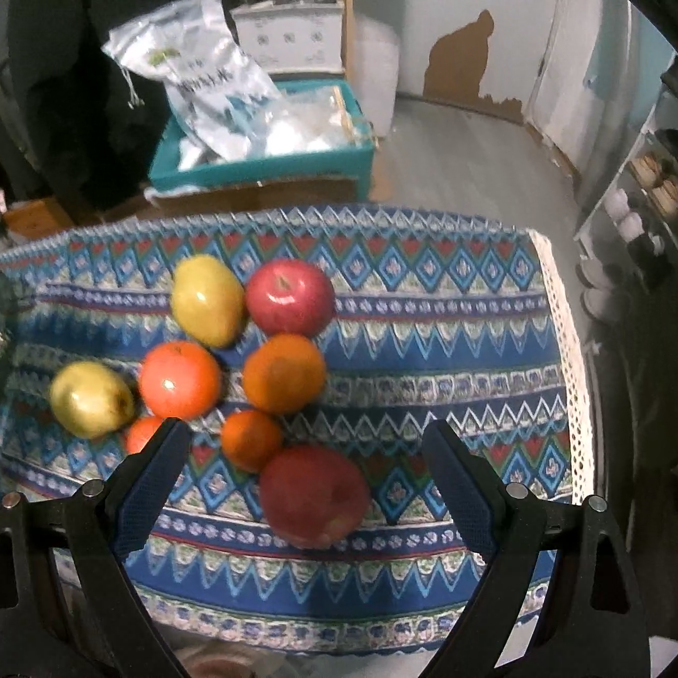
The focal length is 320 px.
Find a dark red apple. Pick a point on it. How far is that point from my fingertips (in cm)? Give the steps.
Where the fingertips would meet: at (308, 426), depth ≈ 12.9 cm
Dark red apple: at (289, 295), depth ≈ 24.3 cm
Ahead = object depth − fingertip depth = 24.3 − 12.9 = 11.4 cm
Right of the fingertips ≈ -1.4 cm
Down from the fingertips ≈ -6.8 cm
Straight-line distance = √(ahead² + right² + down²) = √(11.4² + (-1.4)² + (-6.8)²) = 13.3 cm
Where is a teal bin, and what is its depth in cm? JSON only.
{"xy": [352, 161], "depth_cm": 42.7}
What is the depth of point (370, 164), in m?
0.436
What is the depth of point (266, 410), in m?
0.228
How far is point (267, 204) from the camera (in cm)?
49.4
